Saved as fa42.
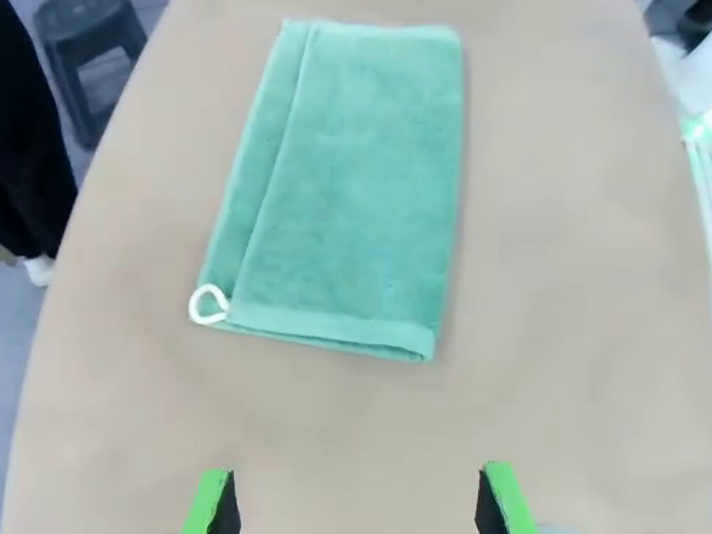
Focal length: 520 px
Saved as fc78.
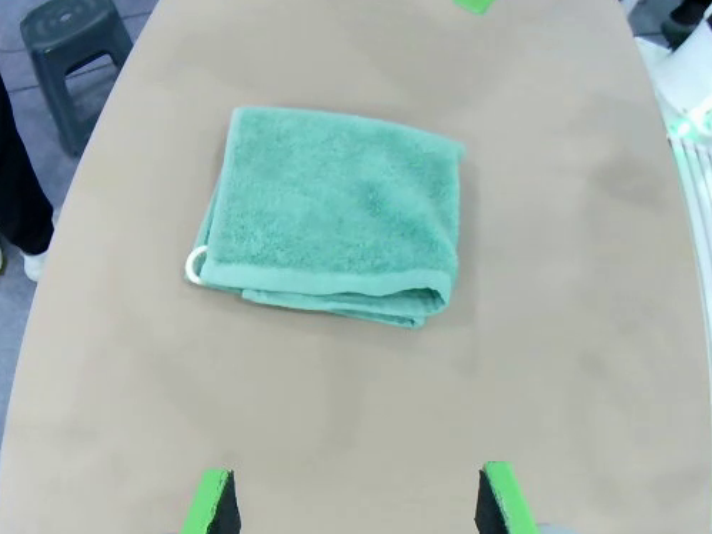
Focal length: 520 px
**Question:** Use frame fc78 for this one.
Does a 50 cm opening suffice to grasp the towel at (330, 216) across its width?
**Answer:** Yes

